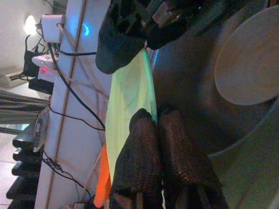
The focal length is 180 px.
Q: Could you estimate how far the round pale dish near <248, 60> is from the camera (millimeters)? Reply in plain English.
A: Along the camera's viewing axis, the round pale dish near <248, 60> is 343 mm out.
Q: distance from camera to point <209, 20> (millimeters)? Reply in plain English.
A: The camera sees point <209, 20> at a depth of 71 mm.
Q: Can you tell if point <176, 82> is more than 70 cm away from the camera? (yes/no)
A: no
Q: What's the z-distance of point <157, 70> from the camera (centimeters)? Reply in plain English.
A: Point <157, 70> lies at roughly 45.5 cm from the camera.
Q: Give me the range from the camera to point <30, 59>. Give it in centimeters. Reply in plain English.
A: Relative to the camera, point <30, 59> sits at a depth of 51.6 cm.
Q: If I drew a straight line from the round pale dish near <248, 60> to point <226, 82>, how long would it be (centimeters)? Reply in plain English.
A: The real-world distance between the round pale dish near <248, 60> and point <226, 82> is approximately 5.8 cm.
